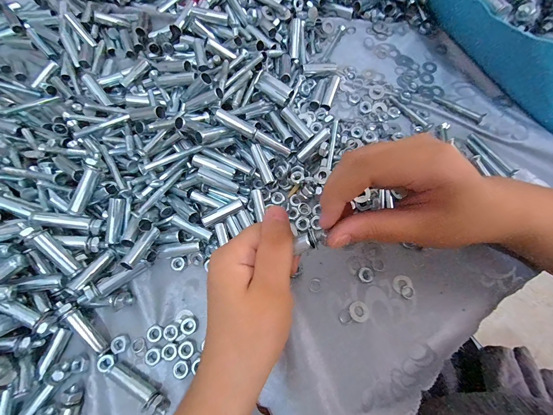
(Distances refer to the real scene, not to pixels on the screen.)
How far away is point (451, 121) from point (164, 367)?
1.180 feet

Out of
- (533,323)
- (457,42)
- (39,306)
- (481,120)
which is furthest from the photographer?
(533,323)

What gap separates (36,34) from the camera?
311mm

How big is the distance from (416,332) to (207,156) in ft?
0.778

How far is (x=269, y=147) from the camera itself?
0.818 feet

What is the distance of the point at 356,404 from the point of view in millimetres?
200

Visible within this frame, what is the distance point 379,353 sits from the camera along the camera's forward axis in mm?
213

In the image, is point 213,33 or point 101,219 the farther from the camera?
point 213,33

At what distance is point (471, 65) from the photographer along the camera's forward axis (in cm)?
29.5

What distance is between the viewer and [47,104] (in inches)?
11.30

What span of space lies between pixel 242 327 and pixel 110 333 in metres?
0.150

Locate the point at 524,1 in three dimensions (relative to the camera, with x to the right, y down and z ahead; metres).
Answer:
(0.213, -0.176, 0.221)

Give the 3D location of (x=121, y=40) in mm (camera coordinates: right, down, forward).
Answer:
(-191, -205, 316)

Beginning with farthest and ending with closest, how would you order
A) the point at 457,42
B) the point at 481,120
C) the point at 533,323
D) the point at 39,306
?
the point at 533,323 → the point at 457,42 → the point at 481,120 → the point at 39,306

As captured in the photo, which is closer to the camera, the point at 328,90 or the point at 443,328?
the point at 443,328

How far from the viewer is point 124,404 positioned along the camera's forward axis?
0.200 meters

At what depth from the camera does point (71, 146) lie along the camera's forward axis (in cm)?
24.1

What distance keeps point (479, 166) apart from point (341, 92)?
160 mm

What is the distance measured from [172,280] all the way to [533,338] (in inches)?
49.44

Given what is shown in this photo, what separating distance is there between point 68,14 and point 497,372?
0.645m

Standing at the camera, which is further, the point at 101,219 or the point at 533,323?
the point at 533,323

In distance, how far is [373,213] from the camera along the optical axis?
156 millimetres

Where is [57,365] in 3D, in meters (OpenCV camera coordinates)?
(-0.175, 0.126, 0.206)
